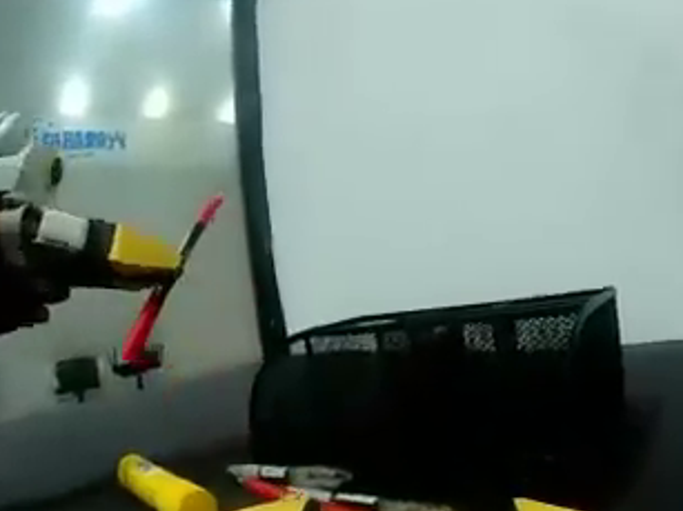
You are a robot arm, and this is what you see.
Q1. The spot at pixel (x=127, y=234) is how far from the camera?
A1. 27.6 centimeters

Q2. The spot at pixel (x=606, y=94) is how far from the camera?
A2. 51.2 centimeters

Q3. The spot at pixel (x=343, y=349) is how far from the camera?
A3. 31.5 centimeters

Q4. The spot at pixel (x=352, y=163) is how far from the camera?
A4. 88.0 centimeters

